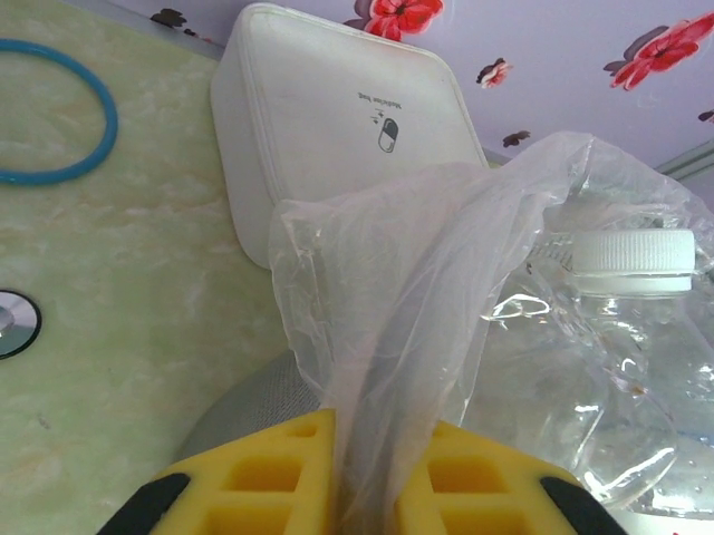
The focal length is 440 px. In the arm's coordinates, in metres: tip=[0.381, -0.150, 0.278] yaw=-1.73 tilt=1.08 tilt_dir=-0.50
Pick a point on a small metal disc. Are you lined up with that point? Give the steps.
Small metal disc: at (20, 318)
Where the gripper would land, going straight down: (362, 404)
Gap right in the image ≈ -0.099 m
Gap up in the image ≈ 0.075 m
Image right, in the arm's axes = (cos(yaw), sin(yaw)) = (cos(-1.73), sin(-1.73)) = (-0.159, -0.987)
Image up, in the arm's axes = (-sin(yaw), cos(yaw)) = (0.987, -0.159)
Move = gap right × image right + gap up × image up = -0.099 × (-0.159, -0.987) + 0.075 × (0.987, -0.159) = (0.090, 0.086) m
Target = tip + move = (0.381, -0.150) + (0.090, 0.086) = (0.471, -0.064) m
Length of the move = √(0.090² + 0.086²) = 0.124 m
Lined up (within 0.02 m)? 0.124 ≥ 0.02, so no
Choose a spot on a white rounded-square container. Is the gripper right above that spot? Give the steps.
White rounded-square container: at (328, 108)
Where the gripper would land, going straight down: (362, 404)
Gap right in the image ≈ 0.064 m (measured parallel to the ground, though from here the point appears left of the landing spot)
Gap up in the image ≈ 0.270 m
Image right, in the arm's axes = (cos(yaw), sin(yaw)) = (cos(-1.73), sin(-1.73)) = (-0.159, -0.987)
Image up, in the arm's axes = (-sin(yaw), cos(yaw)) = (0.987, -0.159)
Move = gap right × image right + gap up × image up = 0.064 × (-0.159, -0.987) + 0.270 × (0.987, -0.159) = (0.256, -0.106) m
Target = tip + move = (0.381, -0.150) + (0.256, -0.106) = (0.637, -0.256) m
Length of the move = √(0.256² + (-0.106)²) = 0.277 m
Lined up (within 0.02 m)? 0.277 ≥ 0.02, so no
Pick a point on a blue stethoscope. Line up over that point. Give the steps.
Blue stethoscope: at (30, 181)
Where the gripper would land, going straight down: (362, 404)
Gap right in the image ≈ -0.123 m
Gap up in the image ≈ 0.173 m
Image right, in the arm's axes = (cos(yaw), sin(yaw)) = (cos(-1.73), sin(-1.73)) = (-0.159, -0.987)
Image up, in the arm's axes = (-sin(yaw), cos(yaw)) = (0.987, -0.159)
Move = gap right × image right + gap up × image up = -0.123 × (-0.159, -0.987) + 0.173 × (0.987, -0.159) = (0.190, 0.094) m
Target = tip + move = (0.381, -0.150) + (0.190, 0.094) = (0.571, -0.056) m
Length of the move = √(0.190² + 0.094²) = 0.212 m
Lined up to begin with (within 0.02 m)? 0.212 ≥ 0.02, so no
